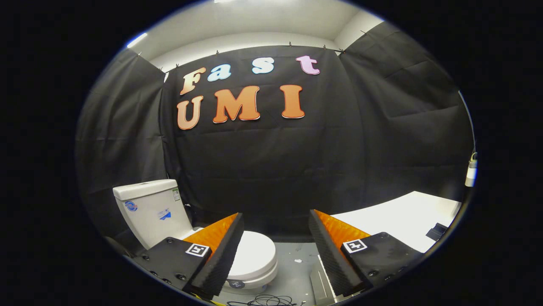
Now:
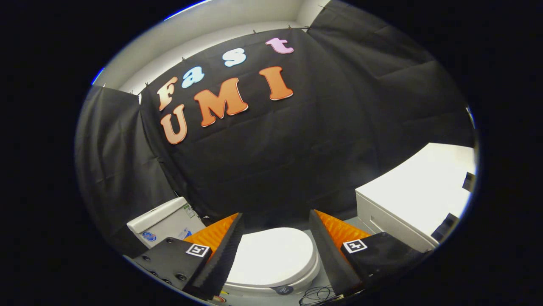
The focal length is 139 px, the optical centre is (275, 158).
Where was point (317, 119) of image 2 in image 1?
[318, 144]
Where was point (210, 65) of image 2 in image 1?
[238, 67]
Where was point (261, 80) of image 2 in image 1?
[280, 96]
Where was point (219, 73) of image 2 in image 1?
[245, 77]
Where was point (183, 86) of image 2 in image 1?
[209, 78]
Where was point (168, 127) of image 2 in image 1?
[182, 112]
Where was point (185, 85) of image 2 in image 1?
[211, 78]
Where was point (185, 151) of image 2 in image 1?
[189, 139]
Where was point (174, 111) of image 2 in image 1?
[193, 100]
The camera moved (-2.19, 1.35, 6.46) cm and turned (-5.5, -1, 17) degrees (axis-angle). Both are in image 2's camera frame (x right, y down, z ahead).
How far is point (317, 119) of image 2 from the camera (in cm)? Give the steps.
In image 1: (318, 144)
Lens distortion: too large to triangulate
Depth by eye ≈ 92.4 cm
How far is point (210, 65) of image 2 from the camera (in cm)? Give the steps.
In image 1: (238, 67)
Lens distortion: too large to triangulate
Depth by eye ≈ 89.0 cm
